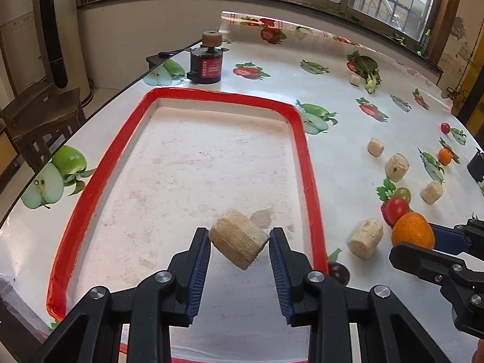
[request] If someone who confuses left with right were asked to point at the object on the right here, which would they point at, the red-and-black jar or the orange at (413, 231)?
A. the orange
B. the red-and-black jar
[reply] B
[request] In standard pixel coordinates, does the dark plum have a larger x-coordinate than the red-and-black jar?
A. no
B. yes
[reply] B
[request] Sorting detections by x ascending, would the dark plum come after or before an object sitting exactly at the image centre?
A. after
B. before
[reply] A
[request] Someone ordered these by distance from the lens, farthest first: the beige corn-cob chunk, then the red-and-black jar. Is that wrong or correct?
A. wrong
B. correct
[reply] A
[request] Suppose both were swapped for identical balls at the same spots. Which ball would appear larger, the orange at (413, 231) or the red-and-black jar?
A. the orange
B. the red-and-black jar
[reply] A
[request] Would the centre of the photo get closer to the orange at (413, 231) if the orange at (413, 231) were nudged slightly leftward?
A. no
B. yes
[reply] B
